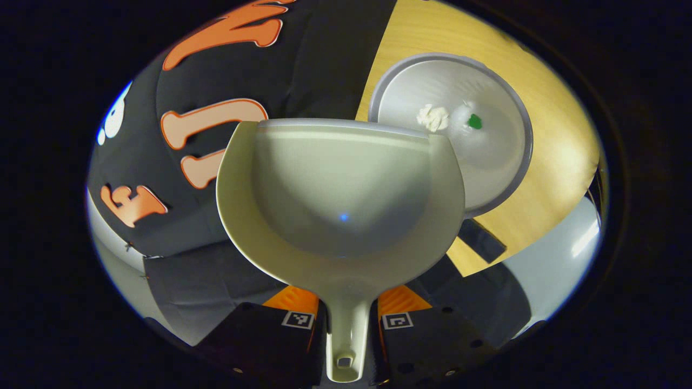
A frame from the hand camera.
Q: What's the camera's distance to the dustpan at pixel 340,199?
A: About 14.2 cm.
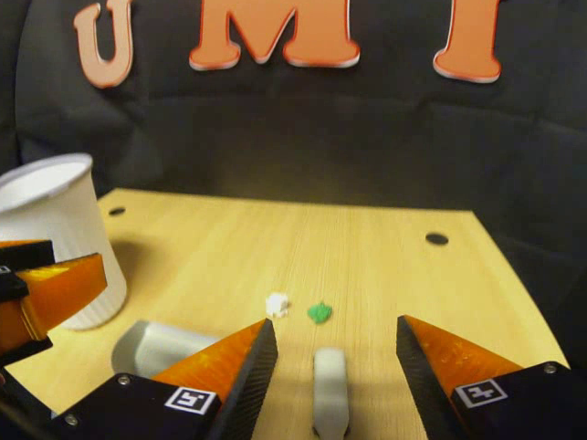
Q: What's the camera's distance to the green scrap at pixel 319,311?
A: About 36.3 cm.
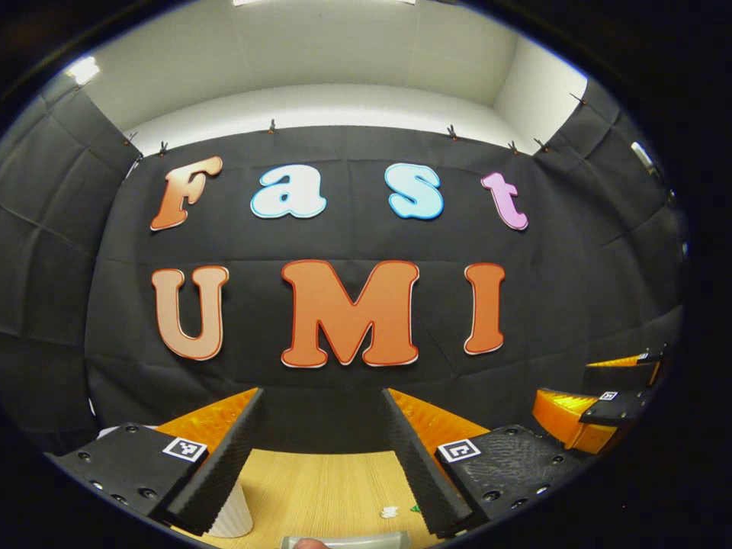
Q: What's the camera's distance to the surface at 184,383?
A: About 50.7 cm.
